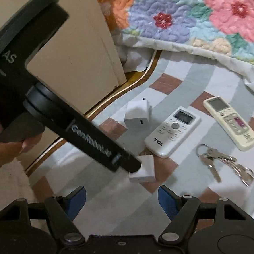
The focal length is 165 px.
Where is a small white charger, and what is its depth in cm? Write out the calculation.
Location: (145, 173)
Endpoints: (140, 155), (142, 183)
Size in pixels = √((142 - 140)² + (183 - 155)²) = 28 px
Actual size ≈ 4.7 cm
Depth = focal length · actual size / size in pixels = 165 · 4.7 / 28 = 27.7 cm
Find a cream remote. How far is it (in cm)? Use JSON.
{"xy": [232, 122], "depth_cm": 26.7}
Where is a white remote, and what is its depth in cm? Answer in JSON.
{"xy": [172, 133], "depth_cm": 29.6}
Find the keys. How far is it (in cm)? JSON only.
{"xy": [220, 155], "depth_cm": 25.8}
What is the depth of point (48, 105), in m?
0.097
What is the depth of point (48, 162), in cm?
36.8
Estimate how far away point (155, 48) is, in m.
0.373
